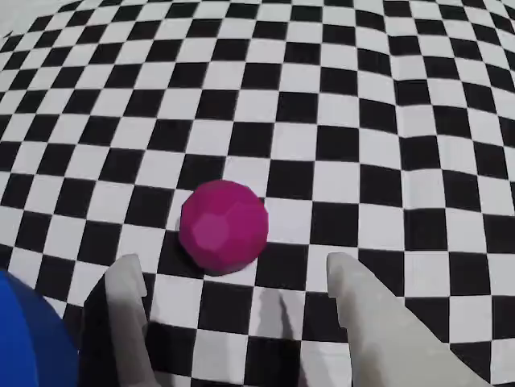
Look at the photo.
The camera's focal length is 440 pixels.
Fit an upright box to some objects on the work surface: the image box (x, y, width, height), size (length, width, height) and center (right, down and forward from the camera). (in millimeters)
- magenta faceted ball: [179, 181, 89, 93], [31, 29, 32], [-12, 16, 164] mm

